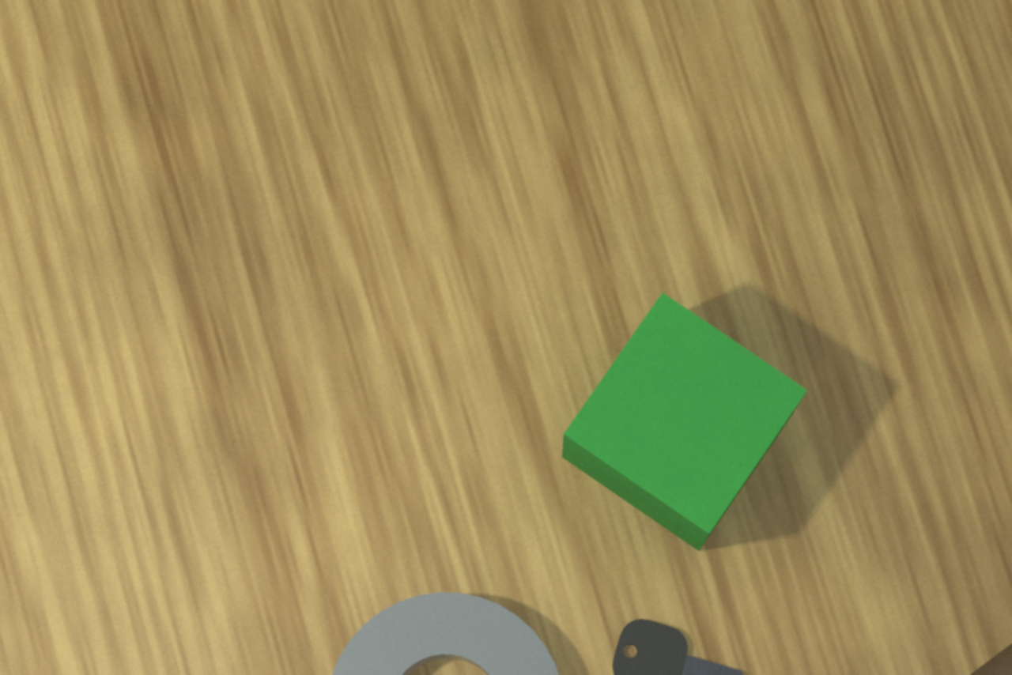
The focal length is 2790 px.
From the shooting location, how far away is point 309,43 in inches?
32.65

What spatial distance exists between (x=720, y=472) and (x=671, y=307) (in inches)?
1.86

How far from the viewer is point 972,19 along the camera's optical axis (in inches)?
32.61

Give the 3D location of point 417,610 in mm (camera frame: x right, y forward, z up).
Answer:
(-25, 780, -76)

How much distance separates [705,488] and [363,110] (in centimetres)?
16.1

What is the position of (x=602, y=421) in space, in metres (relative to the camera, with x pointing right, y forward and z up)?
(0.026, 0.760, -0.023)

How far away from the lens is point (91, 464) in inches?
31.80

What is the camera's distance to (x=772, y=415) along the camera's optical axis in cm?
76.0

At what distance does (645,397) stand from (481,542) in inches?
2.94

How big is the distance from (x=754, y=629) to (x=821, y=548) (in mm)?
30

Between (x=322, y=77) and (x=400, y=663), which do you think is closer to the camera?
(x=400, y=663)

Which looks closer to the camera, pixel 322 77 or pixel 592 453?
pixel 592 453

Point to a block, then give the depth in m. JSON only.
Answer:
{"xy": [681, 421], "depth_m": 0.760}

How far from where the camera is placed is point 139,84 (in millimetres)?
827

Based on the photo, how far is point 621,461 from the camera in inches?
29.84

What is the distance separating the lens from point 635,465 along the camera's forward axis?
758 mm

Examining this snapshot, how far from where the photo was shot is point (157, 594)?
2.627 ft
